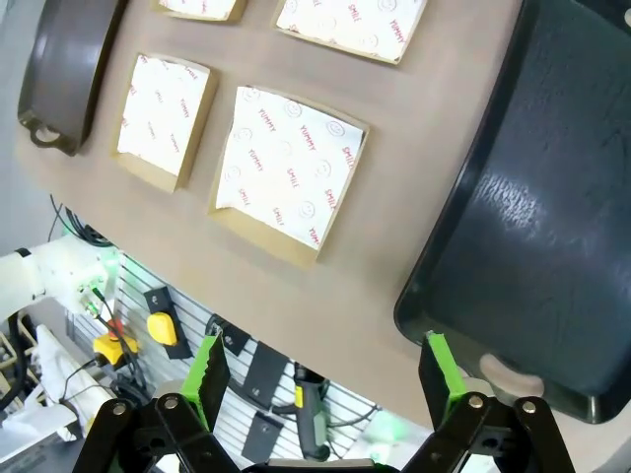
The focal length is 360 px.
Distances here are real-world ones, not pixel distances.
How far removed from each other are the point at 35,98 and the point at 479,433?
2.602 ft

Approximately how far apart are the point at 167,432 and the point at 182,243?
36.0 cm

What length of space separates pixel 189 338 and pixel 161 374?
156 mm

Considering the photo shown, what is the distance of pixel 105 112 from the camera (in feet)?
1.406

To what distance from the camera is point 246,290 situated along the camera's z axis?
1.324 ft

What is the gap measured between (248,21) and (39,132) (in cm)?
45.7

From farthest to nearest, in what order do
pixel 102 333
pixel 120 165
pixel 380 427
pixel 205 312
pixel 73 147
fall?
pixel 102 333
pixel 205 312
pixel 380 427
pixel 73 147
pixel 120 165

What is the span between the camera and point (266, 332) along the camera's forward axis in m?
0.408

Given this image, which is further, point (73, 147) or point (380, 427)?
point (380, 427)

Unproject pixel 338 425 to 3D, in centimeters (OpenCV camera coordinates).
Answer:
(3.8, 30.9, 55.8)

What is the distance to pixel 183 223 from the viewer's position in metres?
0.415

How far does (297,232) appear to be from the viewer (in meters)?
0.364

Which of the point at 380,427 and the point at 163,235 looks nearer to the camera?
the point at 163,235

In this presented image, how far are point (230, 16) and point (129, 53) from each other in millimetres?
180

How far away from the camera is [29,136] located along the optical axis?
0.526 meters

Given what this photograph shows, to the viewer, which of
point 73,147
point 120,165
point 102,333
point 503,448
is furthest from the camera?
point 102,333

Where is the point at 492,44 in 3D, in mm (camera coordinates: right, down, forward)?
(156, -178, 256)

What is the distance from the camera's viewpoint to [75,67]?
43.5 cm

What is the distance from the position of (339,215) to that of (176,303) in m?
0.449

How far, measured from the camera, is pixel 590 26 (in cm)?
21.0

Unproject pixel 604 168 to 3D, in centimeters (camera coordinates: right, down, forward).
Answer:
(25.6, -6.7, 23.9)

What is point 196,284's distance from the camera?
0.430 meters

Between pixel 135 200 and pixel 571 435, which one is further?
pixel 135 200
